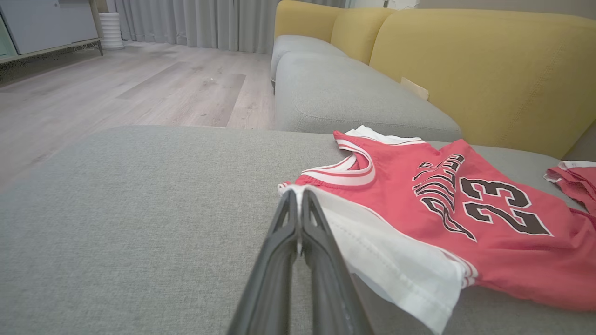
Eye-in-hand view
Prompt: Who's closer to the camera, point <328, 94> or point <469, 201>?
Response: point <469, 201>

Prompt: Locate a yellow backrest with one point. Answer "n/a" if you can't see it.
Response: <465, 60>

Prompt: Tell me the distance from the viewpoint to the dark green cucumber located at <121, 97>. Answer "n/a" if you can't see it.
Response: n/a

